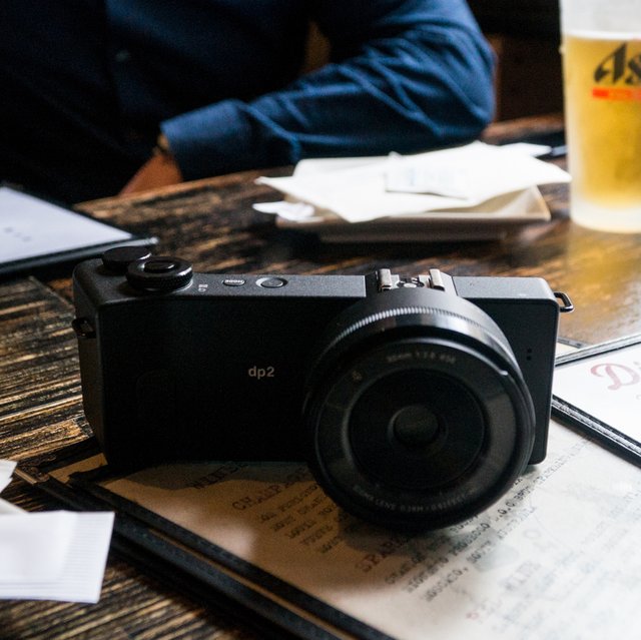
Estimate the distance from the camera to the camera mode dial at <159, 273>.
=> Somewhere near 46.6cm.
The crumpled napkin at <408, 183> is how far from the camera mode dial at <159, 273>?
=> 28.8cm or so.
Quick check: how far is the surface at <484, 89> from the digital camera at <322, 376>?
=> I'd say 54.6cm.
